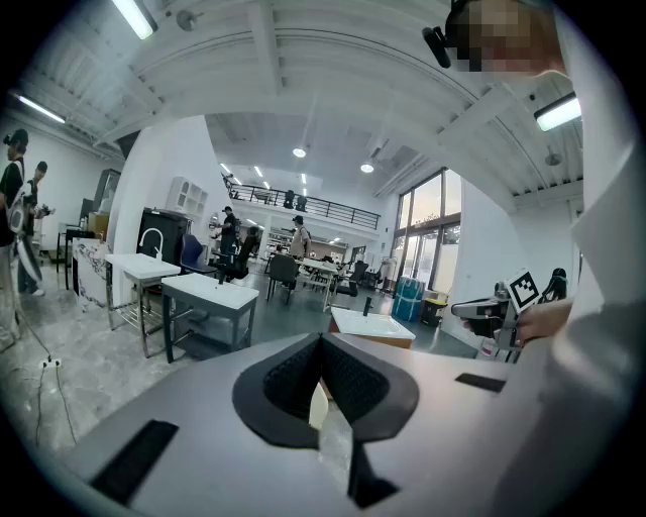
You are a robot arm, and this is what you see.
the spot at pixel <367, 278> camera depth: 574.5 cm
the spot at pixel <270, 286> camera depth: 235.4 cm
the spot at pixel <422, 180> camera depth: 471.5 cm
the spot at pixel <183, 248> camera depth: 154.4 cm
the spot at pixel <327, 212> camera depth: 659.6 cm
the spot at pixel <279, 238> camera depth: 651.0 cm
